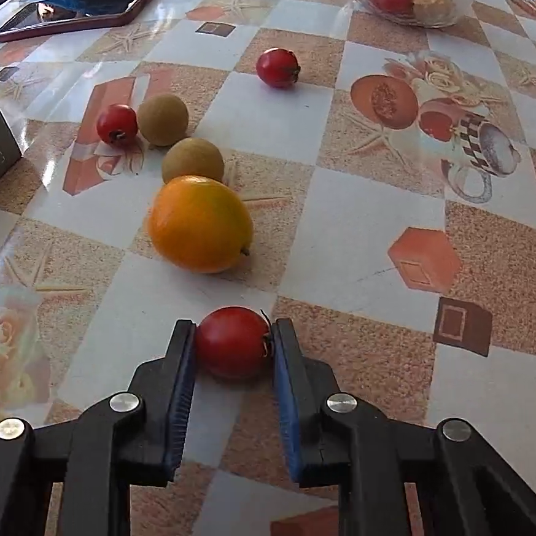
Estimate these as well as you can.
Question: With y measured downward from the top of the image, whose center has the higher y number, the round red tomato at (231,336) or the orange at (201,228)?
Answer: the round red tomato

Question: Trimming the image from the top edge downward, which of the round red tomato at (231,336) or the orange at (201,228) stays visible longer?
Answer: the round red tomato

